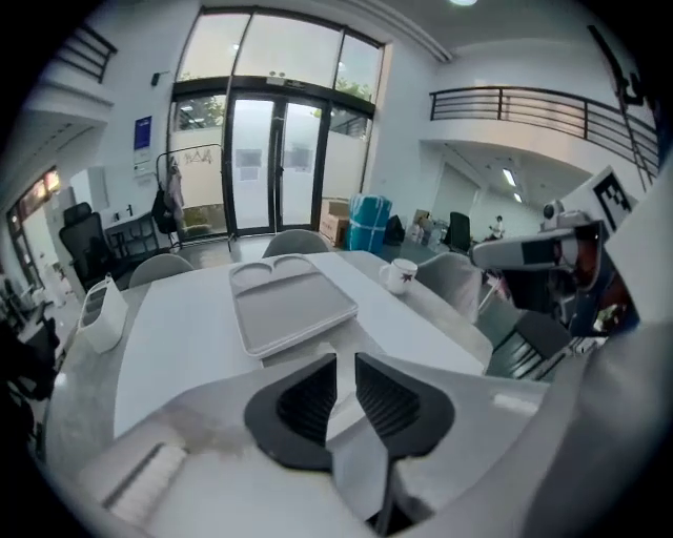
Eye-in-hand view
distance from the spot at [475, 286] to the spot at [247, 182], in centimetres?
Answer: 295.9cm
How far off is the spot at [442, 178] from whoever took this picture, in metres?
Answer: 3.289m
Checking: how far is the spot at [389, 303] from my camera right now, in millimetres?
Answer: 419mm
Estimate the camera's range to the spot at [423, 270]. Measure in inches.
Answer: 31.5in
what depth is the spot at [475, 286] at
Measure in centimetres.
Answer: 62.0cm
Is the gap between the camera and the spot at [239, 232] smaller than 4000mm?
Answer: Yes
